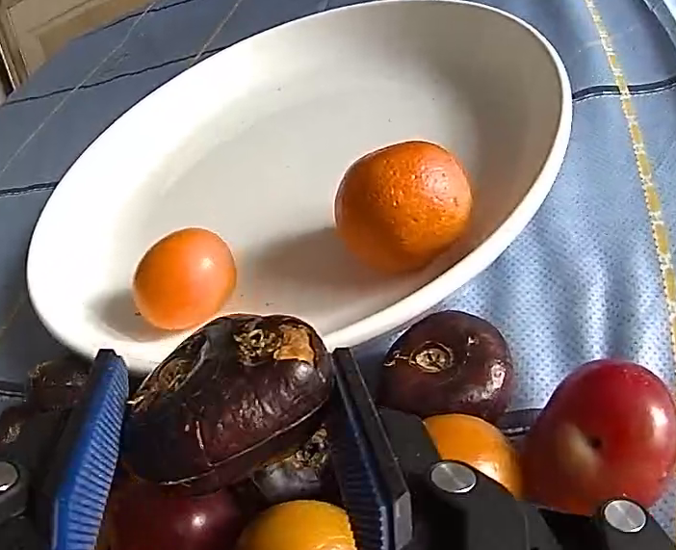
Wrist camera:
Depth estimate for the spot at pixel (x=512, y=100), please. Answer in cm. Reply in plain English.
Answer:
Relative to the camera, the spot at pixel (x=512, y=100) sits at a depth of 24.5 centimetres.
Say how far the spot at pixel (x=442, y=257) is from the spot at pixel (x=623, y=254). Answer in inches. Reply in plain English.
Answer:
Measured in 3D, the distance from the spot at pixel (x=442, y=257) to the spot at pixel (x=623, y=254) is 2.6 inches.
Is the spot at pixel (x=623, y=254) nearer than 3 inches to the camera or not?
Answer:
no
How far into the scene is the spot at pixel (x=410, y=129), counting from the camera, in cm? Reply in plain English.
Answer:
The estimated depth of the spot at pixel (x=410, y=129) from the camera is 27.6 centimetres.
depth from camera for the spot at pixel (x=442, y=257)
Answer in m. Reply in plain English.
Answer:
From the lens, the spot at pixel (x=442, y=257) is about 0.193 metres away.
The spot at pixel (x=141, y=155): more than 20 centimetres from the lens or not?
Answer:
yes
